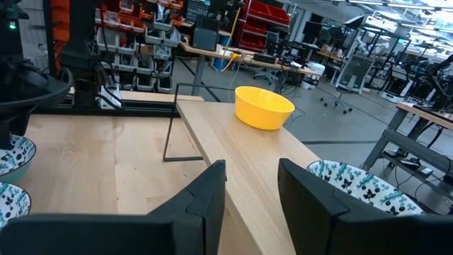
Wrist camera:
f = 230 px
[request] If the gripper heads right from where it is now, is it moving away from the patterned mini bowl at pixel (x=15, y=197)?
[reply] yes
[request] Going by the photo, to move the patterned mini bowl at pixel (x=15, y=197) to where the yellow bowl at pixel (x=263, y=109) is, would you go right or left?
[reply] right
[request] which way does the patterned mini bowl at pixel (x=15, y=197) move in the image to get to the yellow bowl at pixel (x=263, y=109), up or down?
[reply] up
